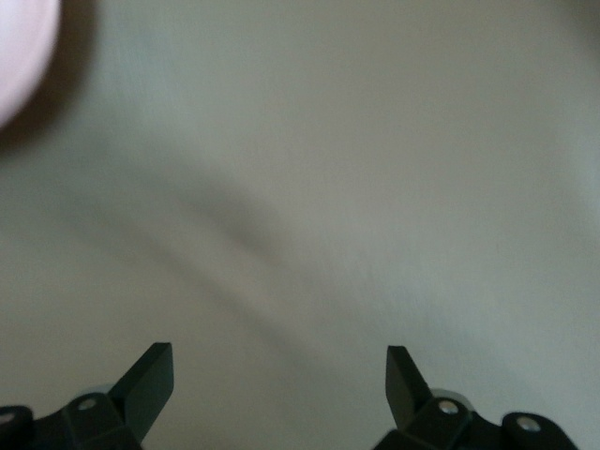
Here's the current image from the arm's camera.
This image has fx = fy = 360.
Looking down the gripper's axis, how far ahead of the tips is the pink plate at (28, 21), in cm? Tell me briefly.
About 5.1 centimeters.
To center the gripper's aim on the pink plate at (28, 21), which vertical direction in the camera picture? Tell me briefly.
Up, in its own frame.
Estimate the left/right move needed to align the gripper with the pink plate at (28, 21). Answer in cm. Tell me briefly.
About 14.1 centimeters to the left.
